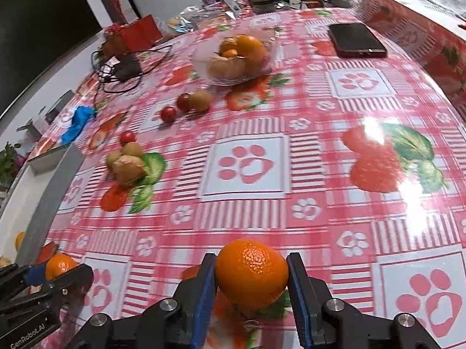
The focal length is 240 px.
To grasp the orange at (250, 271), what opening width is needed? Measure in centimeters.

roughly 3.4 cm

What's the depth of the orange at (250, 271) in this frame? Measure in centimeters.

roughly 9.7 cm

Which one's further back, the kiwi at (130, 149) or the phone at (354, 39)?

the phone

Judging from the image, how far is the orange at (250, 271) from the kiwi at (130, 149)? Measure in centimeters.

roughly 20.4 cm

